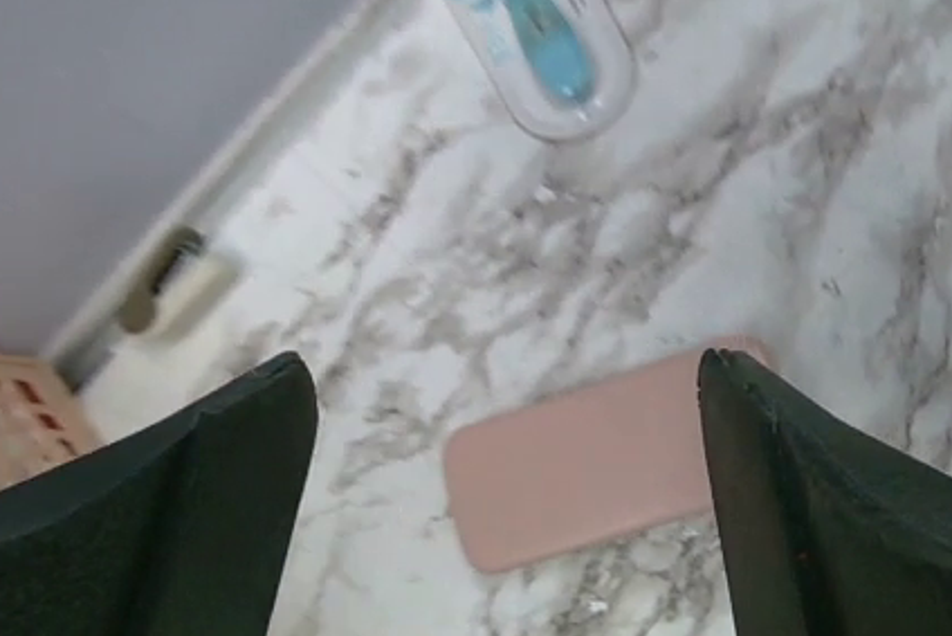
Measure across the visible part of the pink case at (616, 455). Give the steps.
Actual size ≈ 6.6 cm
Opposite edges: (593, 385), (641, 528)
Size in the image = sqrt((641 - 593)^2 + (528 - 385)^2) = 151 px
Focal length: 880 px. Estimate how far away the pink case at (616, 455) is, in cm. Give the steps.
Distance = focal length * actual size / size in the image = 880 * 6.6 / 151 = 38.5 cm
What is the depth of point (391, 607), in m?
0.442
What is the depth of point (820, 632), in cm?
8.9
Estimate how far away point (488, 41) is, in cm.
49.3
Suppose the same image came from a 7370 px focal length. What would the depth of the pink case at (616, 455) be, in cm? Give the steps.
Distance = focal length * actual size / size in the image = 7370 * 6.6 / 151 = 322.1 cm
